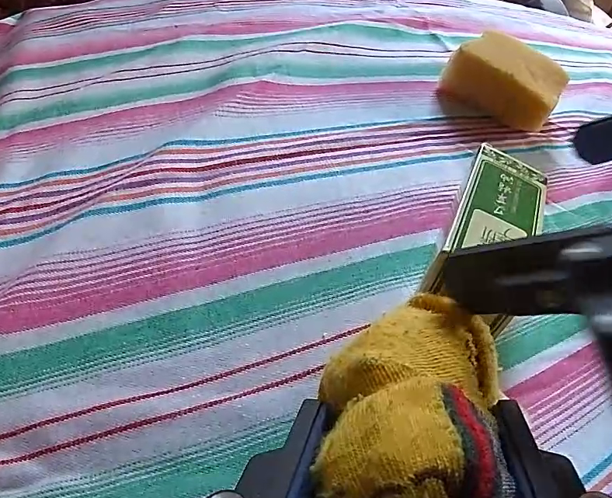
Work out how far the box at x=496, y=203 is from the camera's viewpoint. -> 15.2 centimetres.
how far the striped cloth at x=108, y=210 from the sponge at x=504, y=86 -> 20.1 centimetres.
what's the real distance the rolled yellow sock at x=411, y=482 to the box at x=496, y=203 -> 10.8 centimetres.
